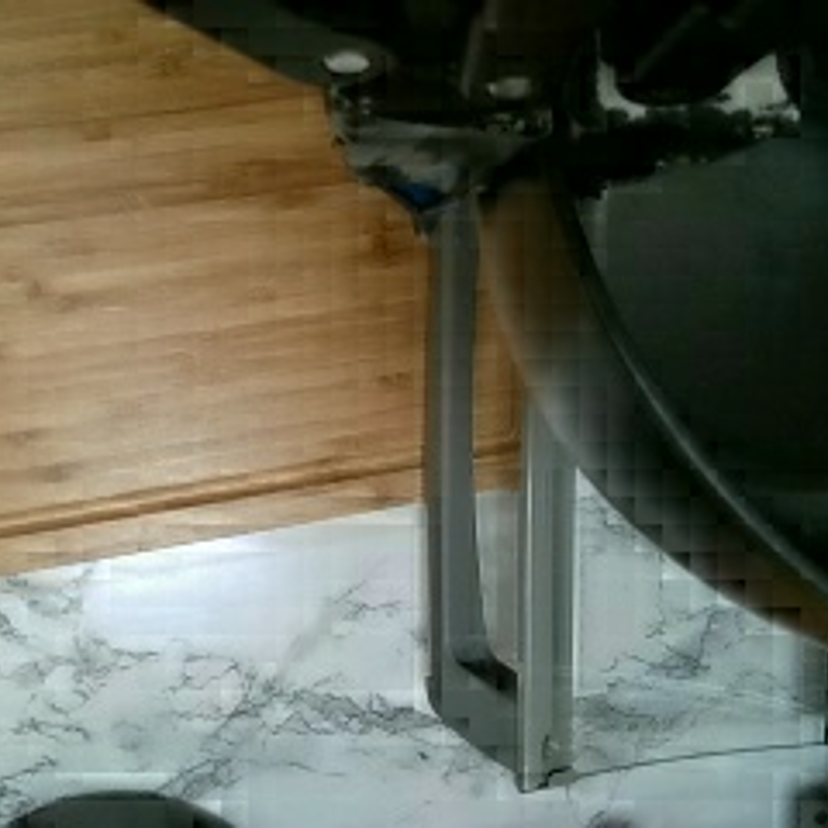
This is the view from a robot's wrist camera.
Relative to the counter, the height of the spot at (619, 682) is 0.0 cm.
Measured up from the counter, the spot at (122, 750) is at 0.0 cm.
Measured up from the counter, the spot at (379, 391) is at 1.6 cm.
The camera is 44.5 cm above the counter.
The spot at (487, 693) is 6.2 cm above the counter.
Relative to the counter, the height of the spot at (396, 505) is 1.5 cm.
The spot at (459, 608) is 3.6 cm above the counter.
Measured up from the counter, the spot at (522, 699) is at 7.7 cm.
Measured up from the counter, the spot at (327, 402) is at 1.5 cm.
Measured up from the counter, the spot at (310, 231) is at 1.5 cm.
